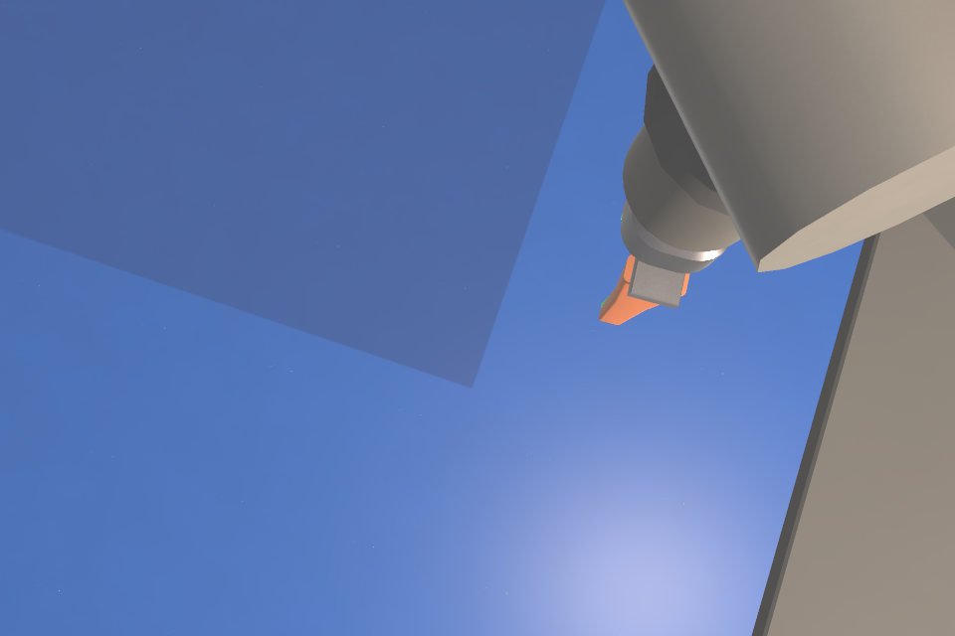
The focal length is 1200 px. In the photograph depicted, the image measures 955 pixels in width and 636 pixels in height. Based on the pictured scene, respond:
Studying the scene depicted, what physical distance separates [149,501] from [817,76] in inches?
44.57

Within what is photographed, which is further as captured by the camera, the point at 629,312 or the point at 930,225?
the point at 930,225

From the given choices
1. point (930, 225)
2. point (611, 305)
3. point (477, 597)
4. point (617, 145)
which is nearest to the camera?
point (611, 305)

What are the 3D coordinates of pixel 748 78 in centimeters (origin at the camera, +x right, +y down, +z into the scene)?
(7.2, -6.4, 31.9)

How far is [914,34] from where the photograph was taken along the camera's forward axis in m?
0.30

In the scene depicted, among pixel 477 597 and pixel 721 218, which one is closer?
pixel 721 218

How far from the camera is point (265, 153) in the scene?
1393 millimetres

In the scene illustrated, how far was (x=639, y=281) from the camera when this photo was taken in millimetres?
508

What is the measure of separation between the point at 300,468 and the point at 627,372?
1.241ft

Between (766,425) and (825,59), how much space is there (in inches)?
42.01

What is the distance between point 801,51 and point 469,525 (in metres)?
1.05

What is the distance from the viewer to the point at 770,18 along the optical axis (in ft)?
1.02

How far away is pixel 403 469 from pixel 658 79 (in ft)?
3.15

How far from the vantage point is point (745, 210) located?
1.103 feet

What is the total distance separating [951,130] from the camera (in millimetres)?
293

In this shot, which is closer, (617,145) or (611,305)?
(611,305)

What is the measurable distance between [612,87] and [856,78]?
1.13m

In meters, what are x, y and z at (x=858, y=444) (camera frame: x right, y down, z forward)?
(0.223, 0.074, 0.702)

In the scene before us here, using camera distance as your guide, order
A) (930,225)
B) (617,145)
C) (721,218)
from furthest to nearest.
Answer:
(617,145), (930,225), (721,218)

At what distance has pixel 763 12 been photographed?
31.2cm

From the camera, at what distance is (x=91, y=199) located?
1382 mm

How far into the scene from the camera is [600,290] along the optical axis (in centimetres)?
136.0

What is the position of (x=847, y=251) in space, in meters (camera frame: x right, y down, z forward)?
(0.423, -0.076, 1.370)
